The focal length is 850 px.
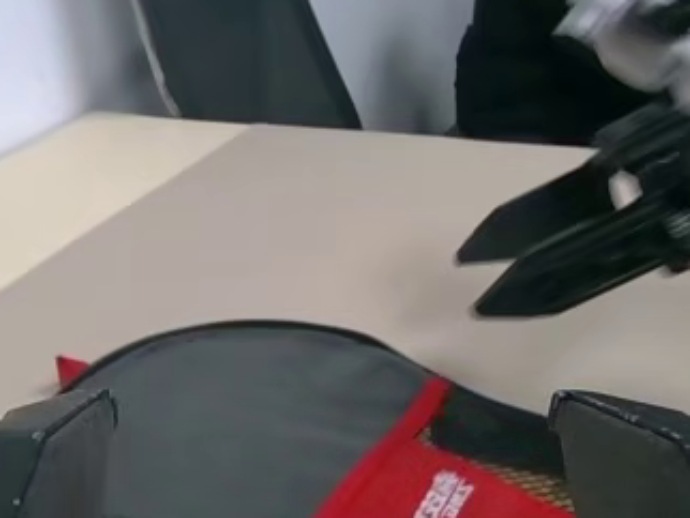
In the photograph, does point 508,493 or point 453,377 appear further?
point 453,377

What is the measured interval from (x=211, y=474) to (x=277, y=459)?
0.028m

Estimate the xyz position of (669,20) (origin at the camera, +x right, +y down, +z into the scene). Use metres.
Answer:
(0.109, -0.080, 0.304)

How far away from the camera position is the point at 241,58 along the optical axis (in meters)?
0.958

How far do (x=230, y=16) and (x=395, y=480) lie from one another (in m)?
0.729

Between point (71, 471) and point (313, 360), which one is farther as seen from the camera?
point (313, 360)

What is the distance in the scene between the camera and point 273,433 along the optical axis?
0.360m

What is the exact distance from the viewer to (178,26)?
88.0 cm

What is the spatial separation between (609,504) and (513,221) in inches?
11.76

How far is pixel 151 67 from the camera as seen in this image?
0.854 meters

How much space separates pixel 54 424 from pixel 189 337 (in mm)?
355

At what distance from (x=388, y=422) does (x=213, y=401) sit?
0.081 m

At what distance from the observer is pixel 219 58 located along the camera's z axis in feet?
3.037

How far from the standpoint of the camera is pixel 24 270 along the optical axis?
0.537 m

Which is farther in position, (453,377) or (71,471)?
(453,377)

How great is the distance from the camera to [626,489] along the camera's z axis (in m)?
0.087

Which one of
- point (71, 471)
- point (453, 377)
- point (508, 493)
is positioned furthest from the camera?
point (453, 377)

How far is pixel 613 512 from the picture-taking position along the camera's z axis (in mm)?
90

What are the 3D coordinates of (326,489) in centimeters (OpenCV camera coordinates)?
(-0.7, 9.1, 32.6)

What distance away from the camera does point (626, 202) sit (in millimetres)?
348

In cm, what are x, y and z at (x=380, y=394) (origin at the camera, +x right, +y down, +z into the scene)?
(1.6, 6.3, 38.4)

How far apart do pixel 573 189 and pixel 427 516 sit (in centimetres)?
15.5

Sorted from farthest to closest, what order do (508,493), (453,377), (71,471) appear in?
1. (453,377)
2. (508,493)
3. (71,471)
